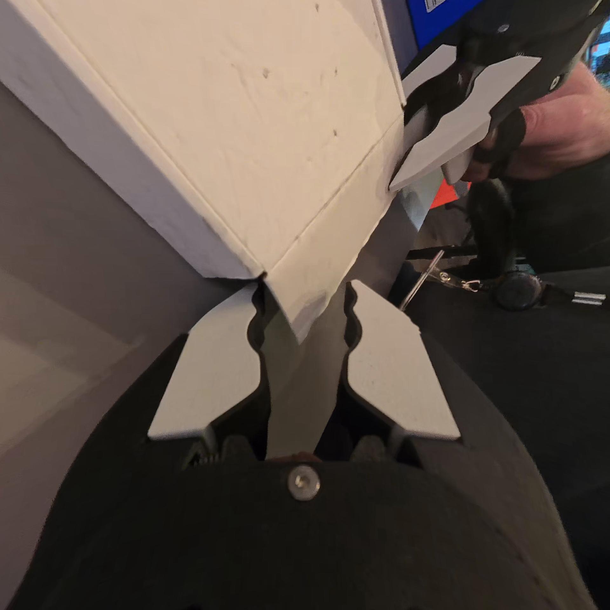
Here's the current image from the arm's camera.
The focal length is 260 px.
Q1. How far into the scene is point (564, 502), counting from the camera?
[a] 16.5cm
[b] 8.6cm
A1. a

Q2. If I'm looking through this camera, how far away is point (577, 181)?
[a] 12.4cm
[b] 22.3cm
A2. b

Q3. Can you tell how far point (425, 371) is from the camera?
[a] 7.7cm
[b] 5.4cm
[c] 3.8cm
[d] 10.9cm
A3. a

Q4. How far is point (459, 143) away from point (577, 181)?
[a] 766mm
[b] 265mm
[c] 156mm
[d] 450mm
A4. c

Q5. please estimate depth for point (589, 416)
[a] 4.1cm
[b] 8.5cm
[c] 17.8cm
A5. c

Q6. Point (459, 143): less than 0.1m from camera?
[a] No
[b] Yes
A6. a

